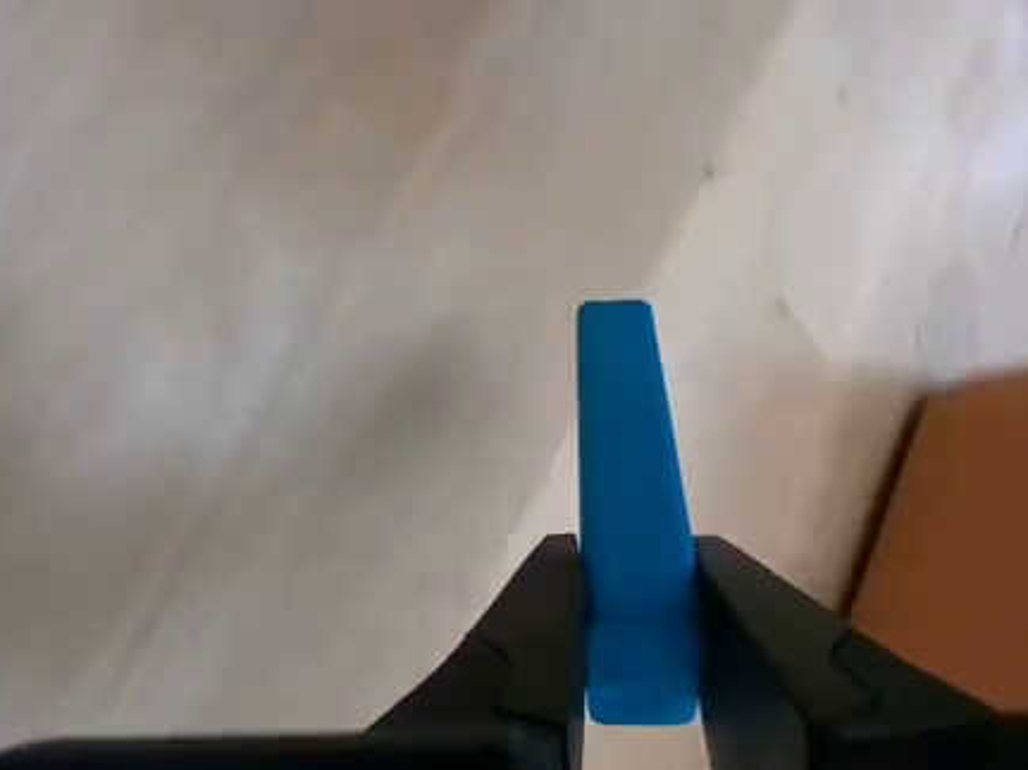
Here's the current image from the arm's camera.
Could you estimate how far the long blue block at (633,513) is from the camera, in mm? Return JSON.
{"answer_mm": 104}
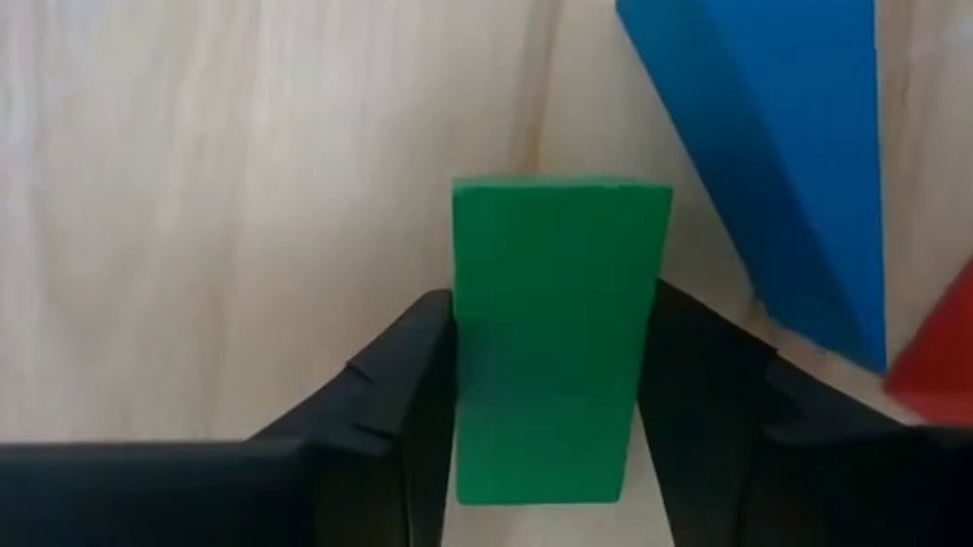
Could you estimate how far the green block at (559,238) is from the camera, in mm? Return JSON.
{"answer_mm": 81}
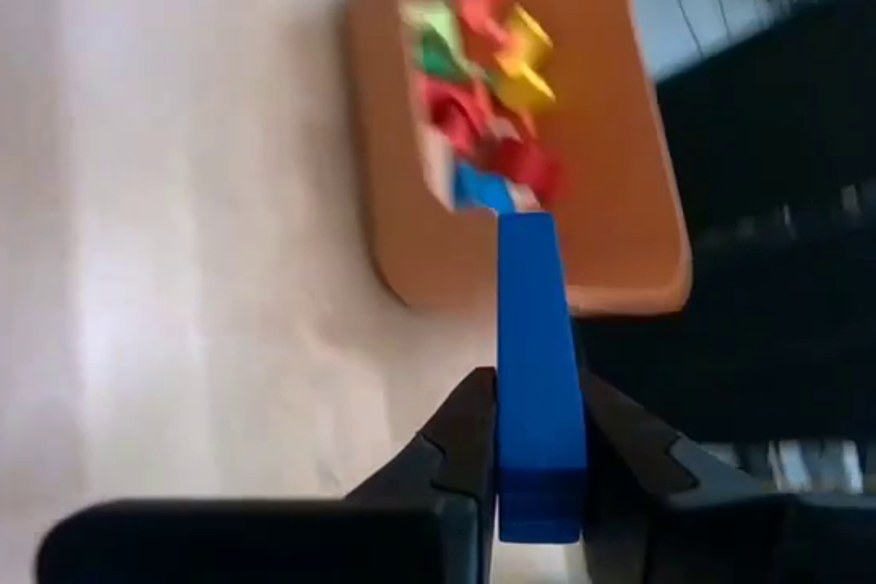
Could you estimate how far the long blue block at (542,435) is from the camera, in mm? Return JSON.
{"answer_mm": 81}
